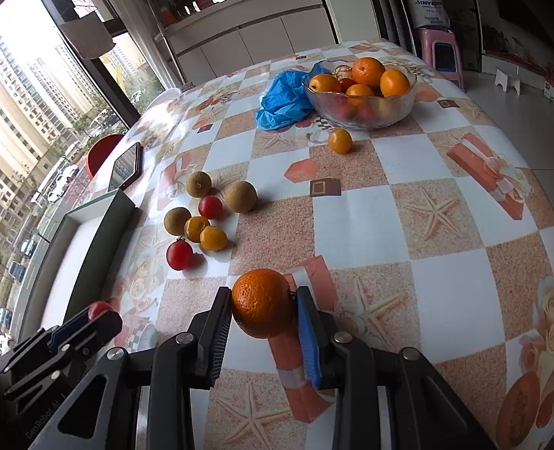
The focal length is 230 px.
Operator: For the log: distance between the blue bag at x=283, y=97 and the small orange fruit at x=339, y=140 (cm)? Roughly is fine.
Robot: 11 cm
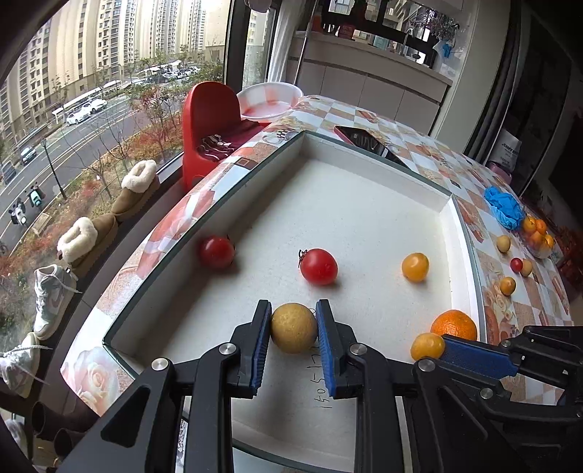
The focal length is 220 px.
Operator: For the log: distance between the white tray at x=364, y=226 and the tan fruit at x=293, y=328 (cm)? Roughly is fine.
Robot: 13 cm
